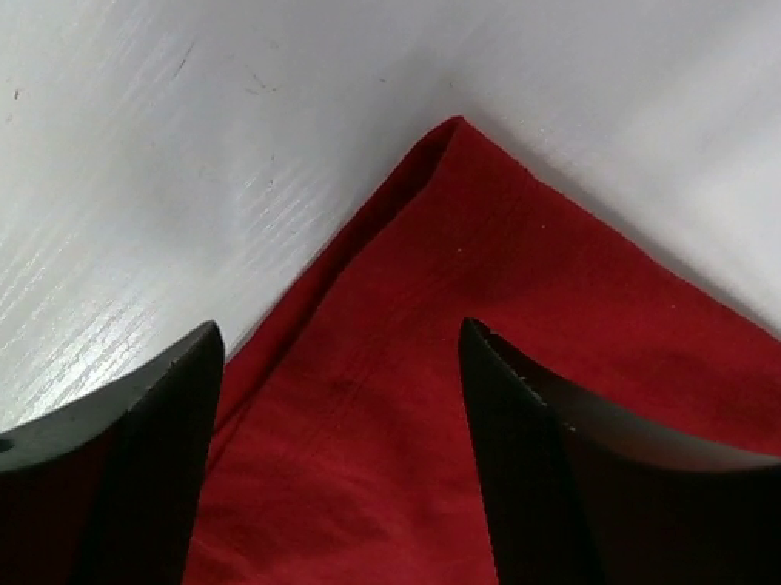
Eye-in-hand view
Measured from the fingertips, the red cloth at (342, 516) is 88 mm away.
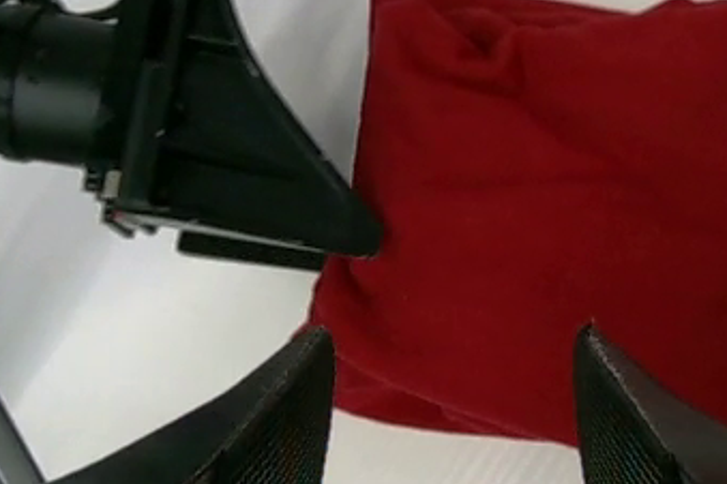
Measured from the fingertips, the red cloth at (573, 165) is 145 mm away.
